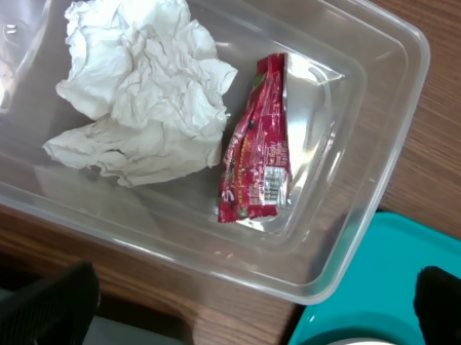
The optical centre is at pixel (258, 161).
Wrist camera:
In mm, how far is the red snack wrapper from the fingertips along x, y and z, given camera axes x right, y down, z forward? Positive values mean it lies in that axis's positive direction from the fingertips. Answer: (-1, -19, 174)
